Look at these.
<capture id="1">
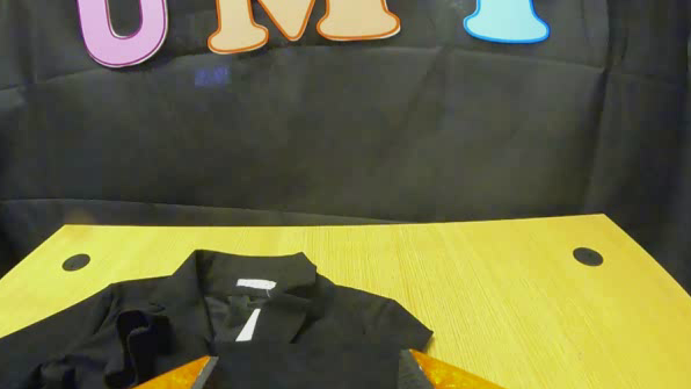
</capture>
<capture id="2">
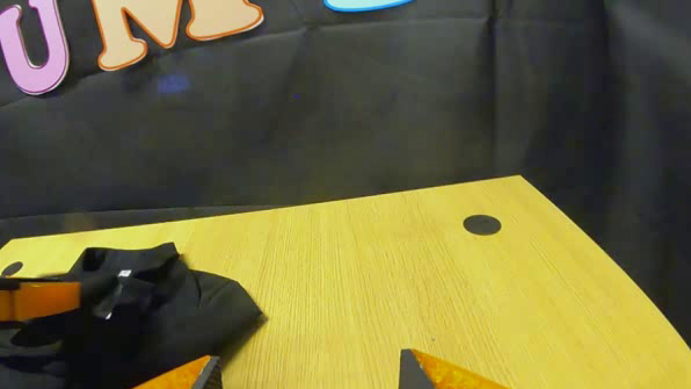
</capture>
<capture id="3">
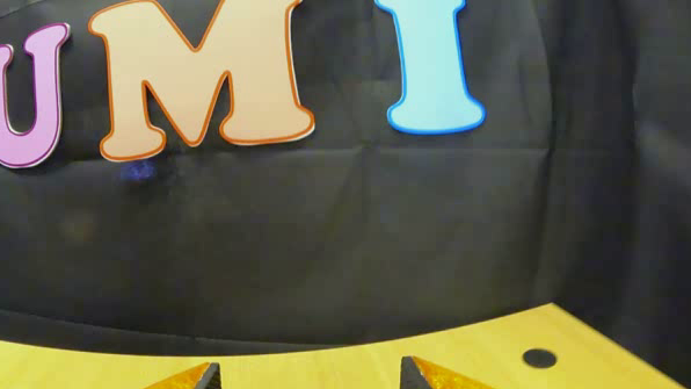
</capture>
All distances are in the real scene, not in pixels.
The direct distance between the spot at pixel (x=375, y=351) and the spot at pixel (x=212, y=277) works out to 29 cm.
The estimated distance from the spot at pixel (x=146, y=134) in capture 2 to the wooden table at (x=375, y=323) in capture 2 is 63 cm.
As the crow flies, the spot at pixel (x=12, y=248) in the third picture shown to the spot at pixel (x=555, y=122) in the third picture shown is 106 cm.
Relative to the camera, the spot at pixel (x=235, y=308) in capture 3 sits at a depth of 59 cm.
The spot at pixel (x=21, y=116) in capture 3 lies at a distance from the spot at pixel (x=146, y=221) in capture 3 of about 37 cm.
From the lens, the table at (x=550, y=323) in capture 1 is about 39 cm away.
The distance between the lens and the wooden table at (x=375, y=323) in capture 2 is 37 cm.
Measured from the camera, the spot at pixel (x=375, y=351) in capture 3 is 51 cm away.
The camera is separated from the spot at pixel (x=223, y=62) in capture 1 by 67 cm.
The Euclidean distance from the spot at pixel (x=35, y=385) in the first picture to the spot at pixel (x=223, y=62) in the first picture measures 68 cm.
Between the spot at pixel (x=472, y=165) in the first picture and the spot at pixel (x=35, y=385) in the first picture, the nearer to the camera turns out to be the spot at pixel (x=35, y=385) in the first picture.
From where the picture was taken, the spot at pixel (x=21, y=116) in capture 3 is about 52 cm away.
